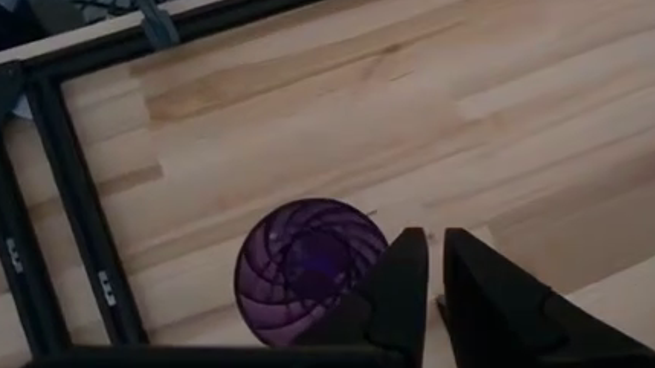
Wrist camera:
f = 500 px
depth from camera for pixel x=295, y=238
Answer in cm. Reply in plain English. It's 28.5 centimeters away.
Checking: how far is pixel x=350, y=77 from my camera right now in cm? Reply in plain English. Around 45.6 centimeters.
What distance is there between pixel x=542, y=168 and pixel x=3, y=74 in cm? Reply in plain English. Roughly 47.3 centimeters in a straight line.
